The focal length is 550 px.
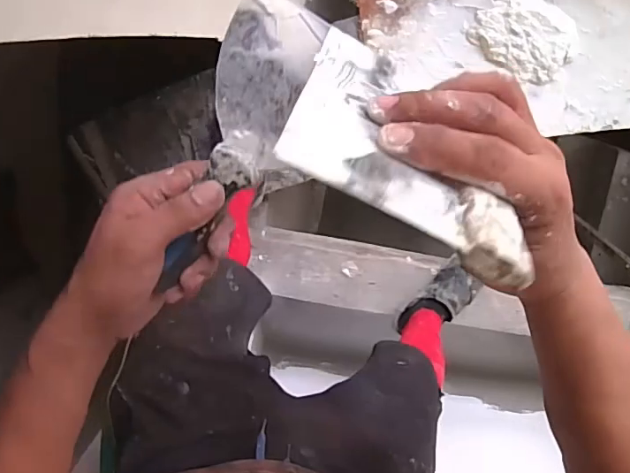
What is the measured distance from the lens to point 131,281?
1.055 ft

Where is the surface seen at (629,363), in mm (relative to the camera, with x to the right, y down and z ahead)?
(200, 82, 299)

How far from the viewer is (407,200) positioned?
210 mm

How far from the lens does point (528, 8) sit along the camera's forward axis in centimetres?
100.4

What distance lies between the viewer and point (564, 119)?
1.072m

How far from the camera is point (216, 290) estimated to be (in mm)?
685

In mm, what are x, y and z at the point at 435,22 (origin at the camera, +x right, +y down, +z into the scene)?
(244, -442, 1042)

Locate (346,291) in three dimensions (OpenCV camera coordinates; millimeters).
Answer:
(77, 133, 1317)

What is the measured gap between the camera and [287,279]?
4.140ft

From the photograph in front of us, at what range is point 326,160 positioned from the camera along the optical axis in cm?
20.3

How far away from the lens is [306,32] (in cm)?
35.3

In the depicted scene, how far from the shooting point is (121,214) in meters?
0.325
